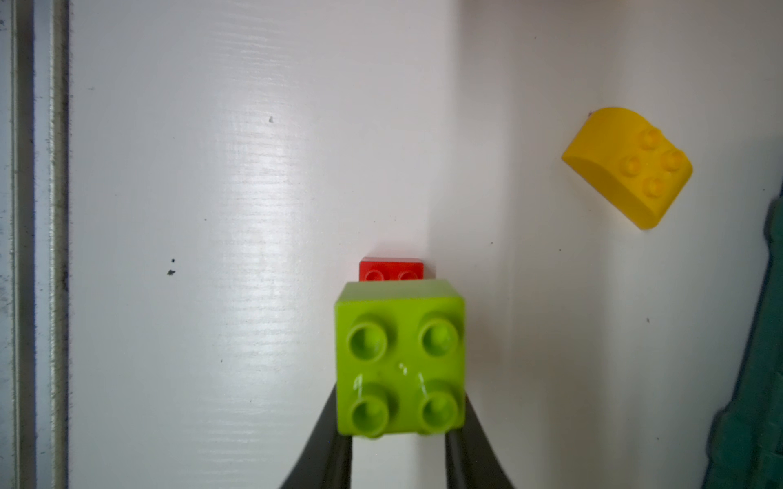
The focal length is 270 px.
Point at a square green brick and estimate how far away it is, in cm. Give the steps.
Position in the image: (398, 320)
Edge pixels: (336, 359), (464, 357)
Apparent size = sqrt((464 - 336)^2 + (359 - 357)^2) = 128 px
Physical size: about 3.2 cm
Depth = focal length * physical size / apparent size = 270 * 3.2 / 128 = 6.8 cm
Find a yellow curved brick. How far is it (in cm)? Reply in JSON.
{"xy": [621, 153], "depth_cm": 13.8}
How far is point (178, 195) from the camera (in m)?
0.141
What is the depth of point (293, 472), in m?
0.060
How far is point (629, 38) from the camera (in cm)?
15.5
